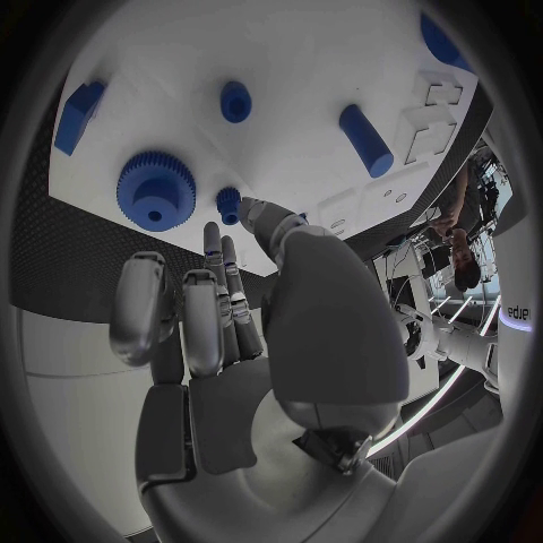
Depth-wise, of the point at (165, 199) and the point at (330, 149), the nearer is the point at (165, 199).
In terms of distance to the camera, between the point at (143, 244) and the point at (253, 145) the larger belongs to the point at (143, 244).
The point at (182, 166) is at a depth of 8.9 centimetres.
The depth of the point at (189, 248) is 19.4 centimetres.
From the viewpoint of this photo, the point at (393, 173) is 15.5 centimetres away.
